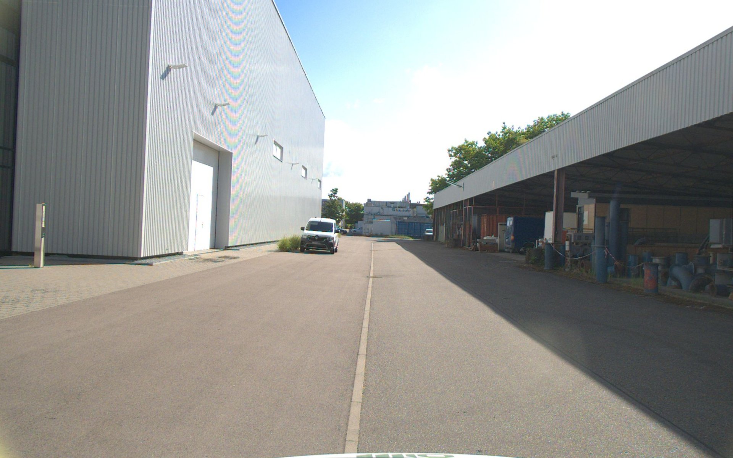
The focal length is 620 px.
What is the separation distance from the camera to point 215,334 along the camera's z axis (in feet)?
26.3

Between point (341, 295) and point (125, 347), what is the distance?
7117 millimetres

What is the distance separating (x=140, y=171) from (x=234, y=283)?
5.77 metres

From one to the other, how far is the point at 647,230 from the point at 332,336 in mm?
21837

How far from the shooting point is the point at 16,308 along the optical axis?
29.2 ft

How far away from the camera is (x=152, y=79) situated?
18439mm

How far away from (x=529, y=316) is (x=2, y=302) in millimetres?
8573

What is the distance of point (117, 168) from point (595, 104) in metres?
15.7

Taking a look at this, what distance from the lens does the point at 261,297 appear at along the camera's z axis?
12.4 meters

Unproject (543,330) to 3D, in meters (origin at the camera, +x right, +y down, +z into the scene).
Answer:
(2.61, 1.53, 9.39)

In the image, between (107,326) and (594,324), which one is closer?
(107,326)

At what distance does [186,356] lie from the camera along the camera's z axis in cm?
672

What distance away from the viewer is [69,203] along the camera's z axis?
18.3m

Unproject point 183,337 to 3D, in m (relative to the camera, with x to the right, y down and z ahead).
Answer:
(-2.39, 1.36, 7.79)

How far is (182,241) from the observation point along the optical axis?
22.0 meters

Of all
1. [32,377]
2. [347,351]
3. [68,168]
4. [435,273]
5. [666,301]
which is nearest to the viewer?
[32,377]

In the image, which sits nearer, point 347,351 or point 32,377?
point 32,377

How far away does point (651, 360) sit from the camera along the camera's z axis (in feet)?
24.1

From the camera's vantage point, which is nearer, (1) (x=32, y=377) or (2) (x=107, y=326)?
(1) (x=32, y=377)

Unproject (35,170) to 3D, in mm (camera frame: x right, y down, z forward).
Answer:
(-9994, -1559, 18285)

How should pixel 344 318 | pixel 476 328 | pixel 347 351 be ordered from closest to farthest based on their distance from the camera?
pixel 347 351 → pixel 476 328 → pixel 344 318

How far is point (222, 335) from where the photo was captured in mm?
8059

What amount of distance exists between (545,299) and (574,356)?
6.27 meters
